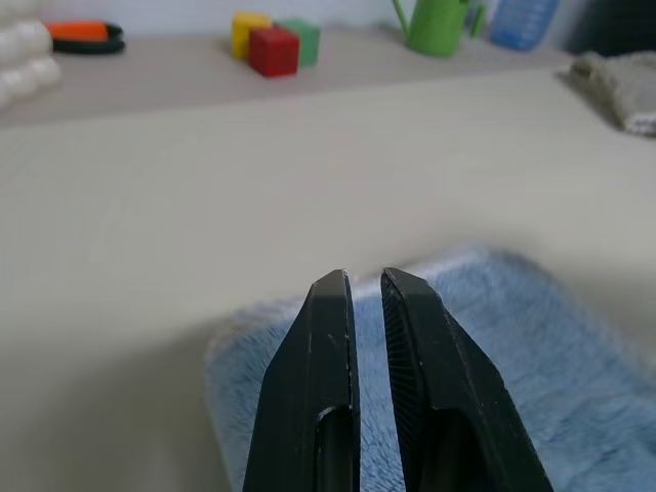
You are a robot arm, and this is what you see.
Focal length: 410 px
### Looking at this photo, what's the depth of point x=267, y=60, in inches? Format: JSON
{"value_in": 16}

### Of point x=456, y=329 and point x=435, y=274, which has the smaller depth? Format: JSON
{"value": "point x=456, y=329"}

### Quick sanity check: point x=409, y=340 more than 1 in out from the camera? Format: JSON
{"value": true}

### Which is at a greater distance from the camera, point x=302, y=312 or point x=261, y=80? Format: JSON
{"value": "point x=261, y=80"}

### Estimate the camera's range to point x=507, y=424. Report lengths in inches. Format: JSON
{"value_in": 2}

